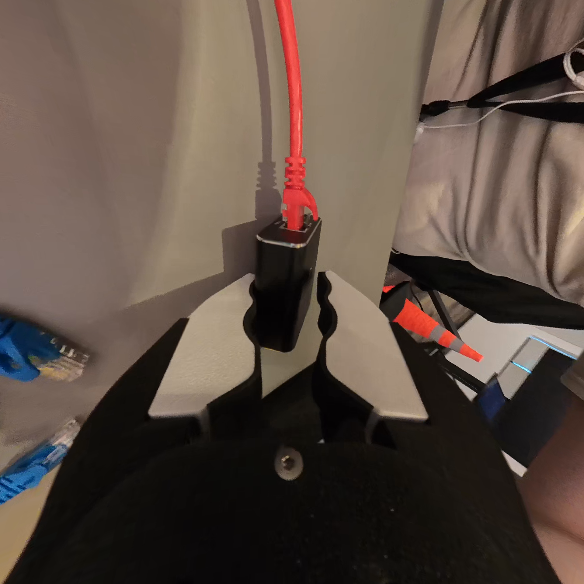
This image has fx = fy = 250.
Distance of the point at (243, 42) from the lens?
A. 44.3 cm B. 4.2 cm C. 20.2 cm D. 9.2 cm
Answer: D.
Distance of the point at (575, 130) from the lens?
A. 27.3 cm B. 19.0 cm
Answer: B.
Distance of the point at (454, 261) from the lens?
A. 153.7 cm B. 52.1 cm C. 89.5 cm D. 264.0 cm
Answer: B.
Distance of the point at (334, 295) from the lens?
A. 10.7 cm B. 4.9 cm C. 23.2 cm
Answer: A.
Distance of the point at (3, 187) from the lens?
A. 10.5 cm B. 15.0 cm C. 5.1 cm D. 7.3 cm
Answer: D.
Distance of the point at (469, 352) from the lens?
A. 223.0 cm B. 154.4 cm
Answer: B.
